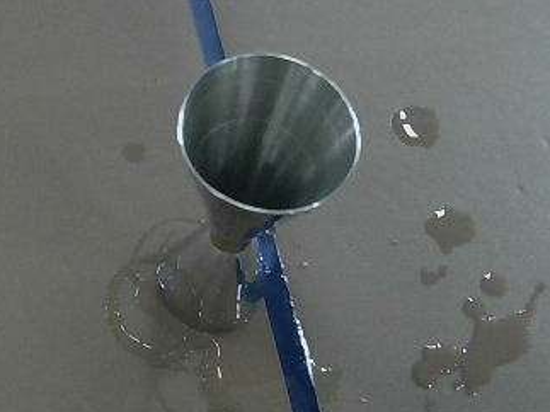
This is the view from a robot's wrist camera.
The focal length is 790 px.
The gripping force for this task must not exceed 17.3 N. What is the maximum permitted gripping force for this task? The maximum permitted gripping force is 17.3 N.
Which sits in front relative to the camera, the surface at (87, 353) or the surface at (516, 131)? The surface at (87, 353).
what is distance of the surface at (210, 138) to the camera Roughly 22.5 cm.
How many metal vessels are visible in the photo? One
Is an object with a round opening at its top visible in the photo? Yes, it is.
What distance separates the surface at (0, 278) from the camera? About 29.0 cm.
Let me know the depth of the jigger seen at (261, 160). About 23.5 cm.
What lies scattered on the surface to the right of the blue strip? Drops and puddles of liquid
